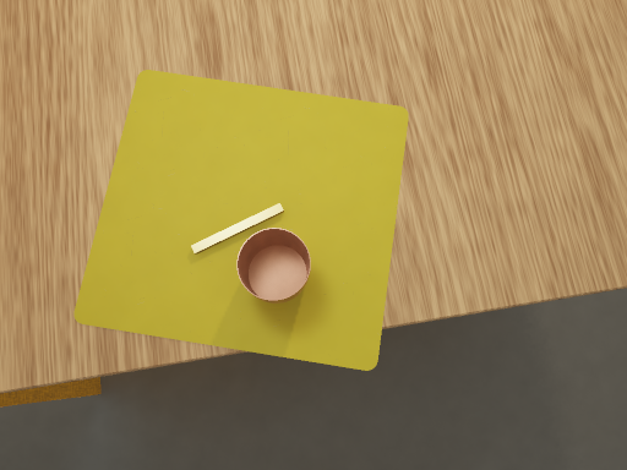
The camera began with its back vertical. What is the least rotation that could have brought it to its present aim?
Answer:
76 degrees.
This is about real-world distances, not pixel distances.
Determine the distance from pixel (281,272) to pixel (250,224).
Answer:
0.081 m.
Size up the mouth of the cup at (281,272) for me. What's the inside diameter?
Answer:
0.091 m.
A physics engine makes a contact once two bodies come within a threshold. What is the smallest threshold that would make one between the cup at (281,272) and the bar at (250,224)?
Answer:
0.034 m.
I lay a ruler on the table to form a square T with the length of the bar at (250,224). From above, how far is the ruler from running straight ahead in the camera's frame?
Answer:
27 degrees.
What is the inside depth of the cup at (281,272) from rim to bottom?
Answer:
0.072 m.
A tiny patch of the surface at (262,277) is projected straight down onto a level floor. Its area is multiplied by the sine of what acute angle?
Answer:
90 degrees.
